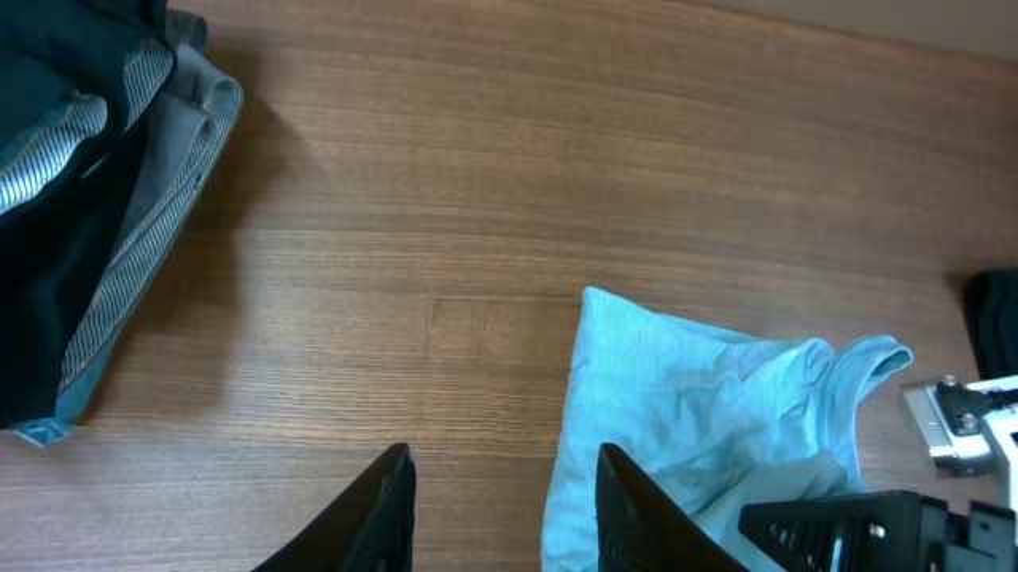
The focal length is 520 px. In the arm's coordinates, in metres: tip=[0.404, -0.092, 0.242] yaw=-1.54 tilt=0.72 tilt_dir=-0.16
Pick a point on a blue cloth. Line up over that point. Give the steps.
Blue cloth: pixel (722, 404)
Spot straight below the gripper: (443, 430)
Gap right in the image ≈ 0.173 m
Gap up in the image ≈ 0.019 m
Image right, in the arm's axes = (cos(yaw), sin(yaw)) = (cos(-1.54), sin(-1.54)) = (0.031, -1.000)
Image up, in the arm's axes = (-sin(yaw), cos(yaw)) = (1.000, 0.031)
Move = gap right × image right + gap up × image up = 0.173 × (0.031, -1.000) + 0.019 × (1.000, 0.031) = (0.024, -0.172) m
New position = tip + move = (0.404, -0.092) + (0.024, -0.172) = (0.428, -0.264) m
Length of the move = √(0.024² + (-0.172)²) = 0.174 m
Lined up to begin with (within 0.02 m)? 0.174 ≥ 0.02, so no
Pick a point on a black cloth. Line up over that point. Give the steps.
Black cloth: pixel (75, 37)
Spot straight below the gripper: (443, 430)
Gap right in the image ≈ -0.187 m
Gap up in the image ≈ 0.182 m
Image right, in the arm's axes = (cos(yaw), sin(yaw)) = (cos(-1.54), sin(-1.54)) = (0.031, -1.000)
Image up, in the arm's axes = (-sin(yaw), cos(yaw)) = (1.000, 0.031)
Move = gap right × image right + gap up × image up = -0.187 × (0.031, -1.000) + 0.182 × (1.000, 0.031) = (0.176, 0.193) m
New position = tip + move = (0.404, -0.092) + (0.176, 0.193) = (0.580, 0.101) m
Length of the move = √(0.176² + 0.193²) = 0.261 m
Lined up to begin with (within 0.02 m)? 0.261 ≥ 0.02, so no
